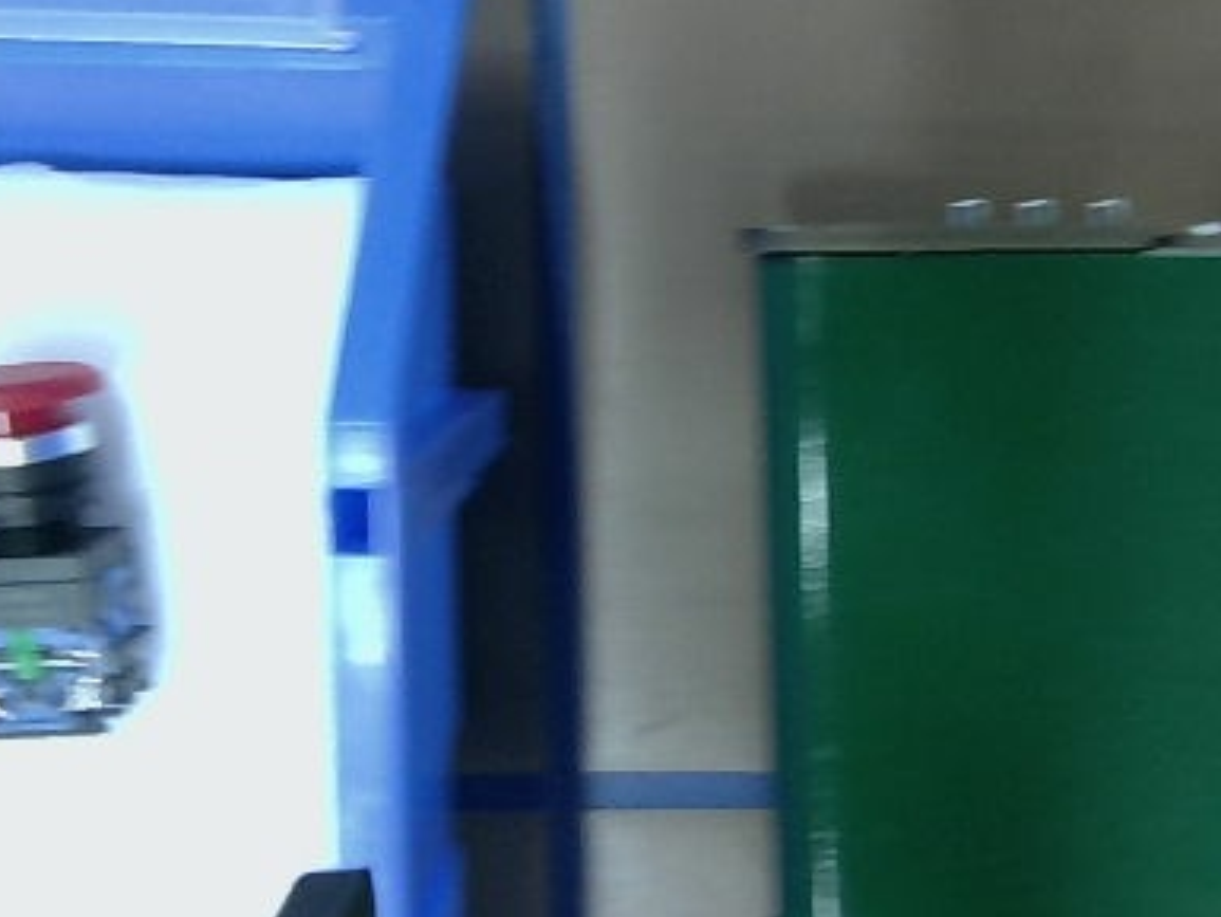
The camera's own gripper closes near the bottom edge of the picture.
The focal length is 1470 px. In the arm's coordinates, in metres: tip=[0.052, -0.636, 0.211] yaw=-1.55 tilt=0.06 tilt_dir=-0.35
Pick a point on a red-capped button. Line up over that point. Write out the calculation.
Red-capped button: pixel (1, 398)
Going straight down, the gripper lands at: (775, 608)
Gap right in the image ≈ -0.157 m
Gap up in the image ≈ 0.048 m
Image right, in the arm's axes = (cos(yaw), sin(yaw)) = (cos(-1.55), sin(-1.55)) = (0.021, -1.000)
Image up, in the arm's axes = (-sin(yaw), cos(yaw)) = (1.000, 0.021)
Move = gap right * image right + gap up * image up = -0.157 * (0.021, -1.000) + 0.048 * (1.000, 0.021) = (0.045, 0.158) m
Goal = tip + move = (0.052, -0.636) + (0.045, 0.158) = (0.097, -0.478) m
Distance to move = sqrt(0.045^2 + 0.158^2) = 0.164 m
Lined up to begin with (within 0.02 m)? 0.164 >= 0.02, so no
